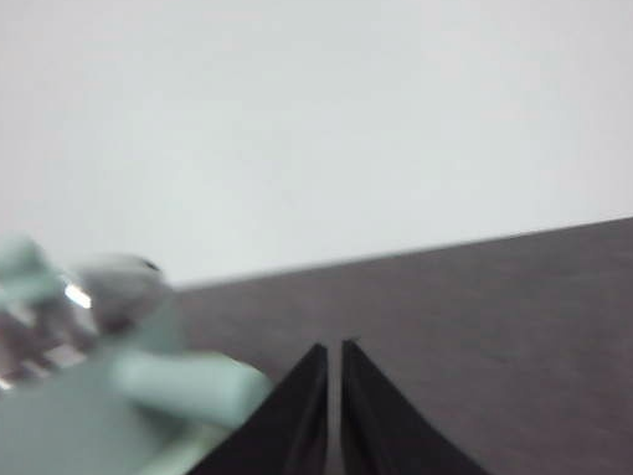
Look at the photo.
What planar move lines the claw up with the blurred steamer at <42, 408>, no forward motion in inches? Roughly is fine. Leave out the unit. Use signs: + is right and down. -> [-6, +5]
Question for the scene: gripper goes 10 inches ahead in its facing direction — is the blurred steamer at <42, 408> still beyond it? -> No.
